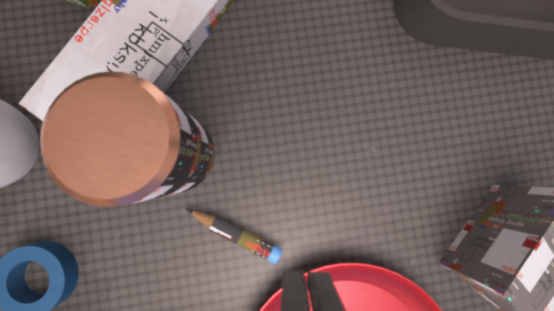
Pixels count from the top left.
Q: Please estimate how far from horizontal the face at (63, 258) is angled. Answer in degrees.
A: 90
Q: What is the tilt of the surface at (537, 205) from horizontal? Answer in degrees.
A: 90
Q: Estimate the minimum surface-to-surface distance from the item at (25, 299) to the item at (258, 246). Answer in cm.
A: 9.9
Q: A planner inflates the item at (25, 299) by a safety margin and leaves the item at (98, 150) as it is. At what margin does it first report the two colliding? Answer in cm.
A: 8.4
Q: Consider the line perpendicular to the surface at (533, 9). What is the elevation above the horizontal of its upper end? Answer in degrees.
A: 90
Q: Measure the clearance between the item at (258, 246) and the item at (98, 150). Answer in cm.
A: 1.3
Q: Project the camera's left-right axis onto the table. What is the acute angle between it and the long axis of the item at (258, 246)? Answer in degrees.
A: 27
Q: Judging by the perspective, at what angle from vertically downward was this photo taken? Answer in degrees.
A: 4
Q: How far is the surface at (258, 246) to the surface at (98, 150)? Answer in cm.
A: 14.8
